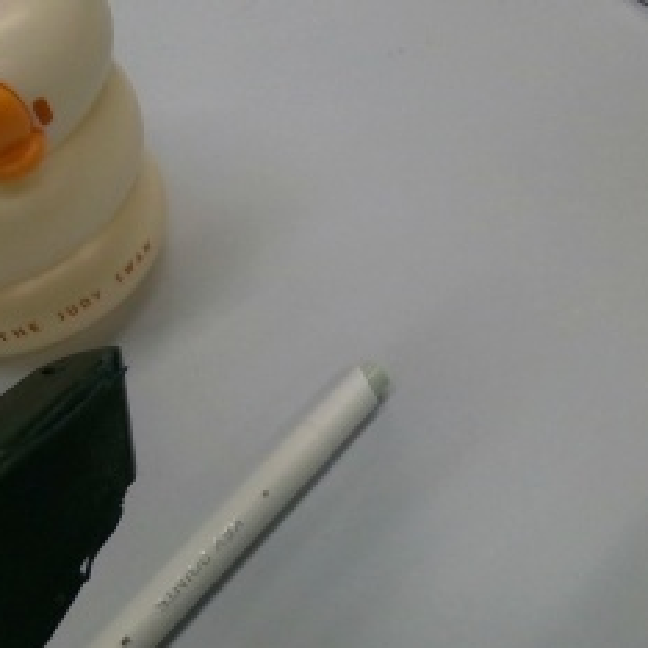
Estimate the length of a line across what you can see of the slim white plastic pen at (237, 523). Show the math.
Real span ≈ 1.2 cm
Endpoints: (221, 508), (253, 538)
Apparent span = sqrt((253 - 221)^2 + (538 - 508)^2) = 44 px
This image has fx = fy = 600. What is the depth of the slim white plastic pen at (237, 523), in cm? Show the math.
Depth = focal length * real span / apparent span = 600 * 1.2 / 44 = 16.4 cm
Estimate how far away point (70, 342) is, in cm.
19.8
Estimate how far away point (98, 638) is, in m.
0.145
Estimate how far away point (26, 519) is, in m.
0.066
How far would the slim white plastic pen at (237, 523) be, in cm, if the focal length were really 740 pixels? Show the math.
Depth = focal length * real span / apparent span = 740 * 1.2 / 44 = 20.2 cm
